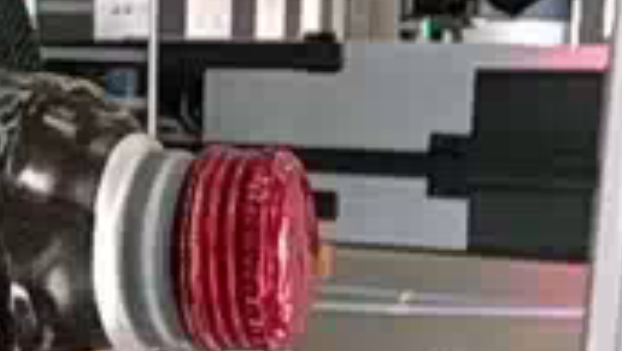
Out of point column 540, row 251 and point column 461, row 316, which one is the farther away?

point column 461, row 316

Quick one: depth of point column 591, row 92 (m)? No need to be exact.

1.4 m

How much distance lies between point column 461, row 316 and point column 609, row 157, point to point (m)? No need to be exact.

1.7 m

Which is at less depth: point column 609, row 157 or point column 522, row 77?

point column 609, row 157

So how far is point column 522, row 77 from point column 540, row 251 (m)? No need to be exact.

0.3 m

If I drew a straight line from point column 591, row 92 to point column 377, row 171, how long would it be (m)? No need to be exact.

0.4 m

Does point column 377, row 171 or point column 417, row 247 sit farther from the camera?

point column 417, row 247

